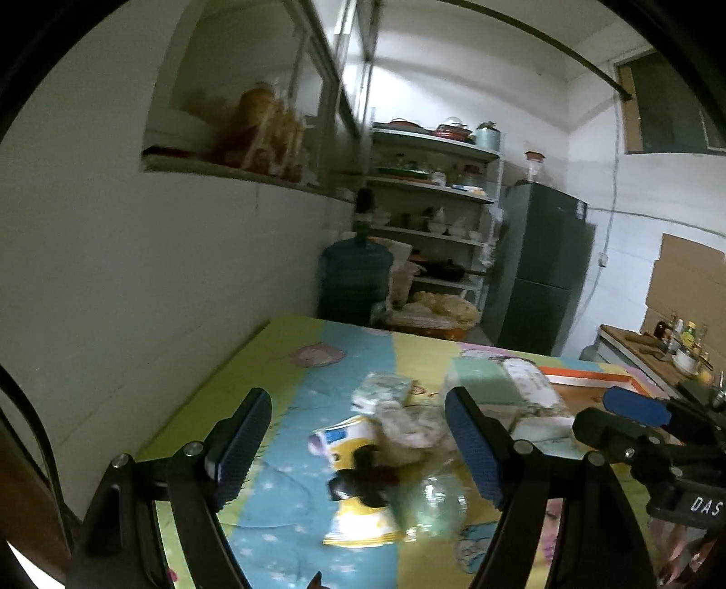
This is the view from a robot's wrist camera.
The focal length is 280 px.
Operator: how far between the tissue pack at (386, 389) and the dark fridge at (539, 271)
Answer in a sentence.
Robot: It comes to 198.6 centimetres.
Operator: Is the cartoon-print tablecloth at (282, 362) more distant from the camera than 20 centimetres? True or false?
Robot: true
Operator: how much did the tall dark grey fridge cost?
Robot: i can't tell the fridge's price from a photo.
Operator: How far into the scene is the spot at pixel (533, 333), counting from the camera? Tell me briefly.
Robot: About 194.6 centimetres.
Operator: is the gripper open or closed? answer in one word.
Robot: open
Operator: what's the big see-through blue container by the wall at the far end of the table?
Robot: it looks like a large plastic water jug.
Operator: Depth of the spot at (536, 385) from the viewer? Tell me briefly.
Robot: About 28.4 centimetres from the camera.
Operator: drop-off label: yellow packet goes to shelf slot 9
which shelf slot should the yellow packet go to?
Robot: it should go to shelf slot 9.
